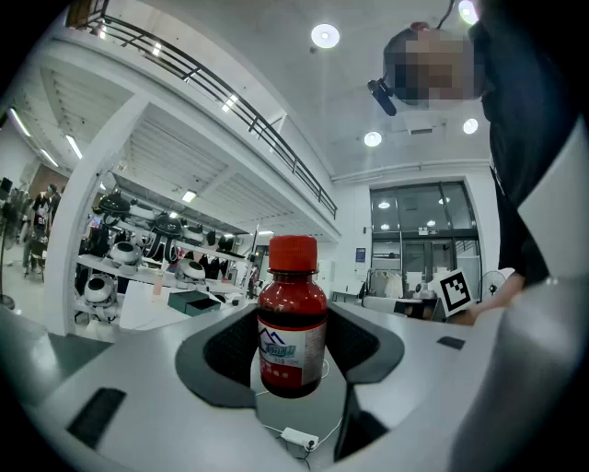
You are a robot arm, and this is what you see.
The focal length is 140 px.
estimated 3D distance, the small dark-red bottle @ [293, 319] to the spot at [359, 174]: 5.4 m
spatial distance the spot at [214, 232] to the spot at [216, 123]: 1.6 m
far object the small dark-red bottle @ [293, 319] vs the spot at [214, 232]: the spot at [214, 232]
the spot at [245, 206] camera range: 3.6 m
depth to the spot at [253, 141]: 1.7 m
